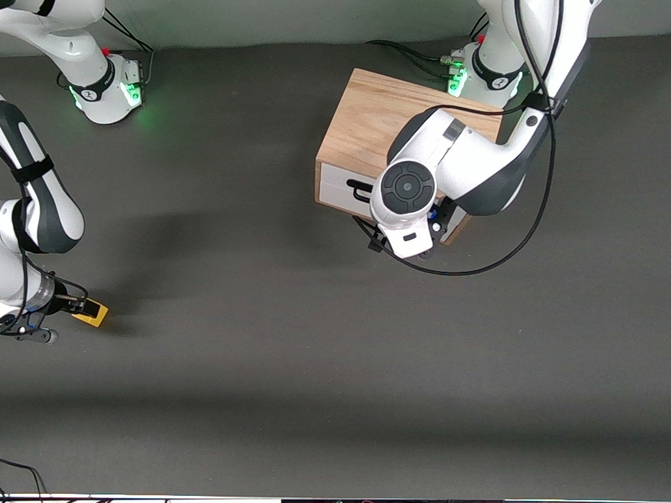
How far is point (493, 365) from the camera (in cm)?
99.7
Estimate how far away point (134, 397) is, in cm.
100.6
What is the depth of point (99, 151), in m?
1.240
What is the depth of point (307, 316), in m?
1.059
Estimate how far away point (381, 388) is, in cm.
99.5
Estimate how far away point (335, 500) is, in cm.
92.2
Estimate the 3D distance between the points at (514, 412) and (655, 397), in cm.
29.6
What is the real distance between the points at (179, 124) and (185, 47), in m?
0.271
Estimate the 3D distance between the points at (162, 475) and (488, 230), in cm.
92.7
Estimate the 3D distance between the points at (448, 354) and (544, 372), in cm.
20.4
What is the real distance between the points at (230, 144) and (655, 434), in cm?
116.1
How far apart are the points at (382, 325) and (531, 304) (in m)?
0.344
